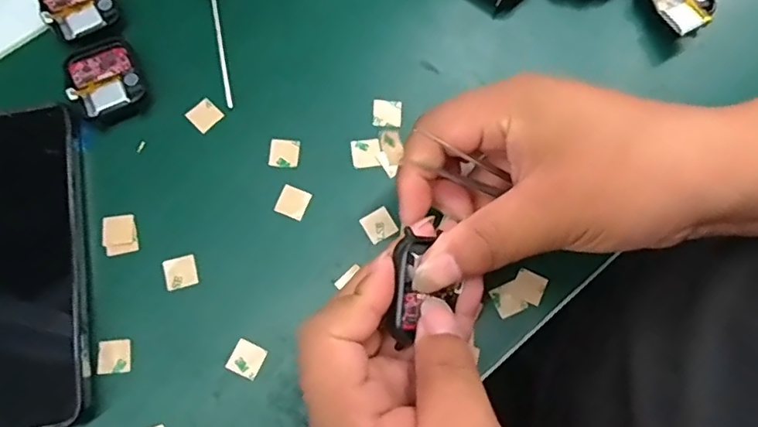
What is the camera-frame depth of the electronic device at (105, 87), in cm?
30.5
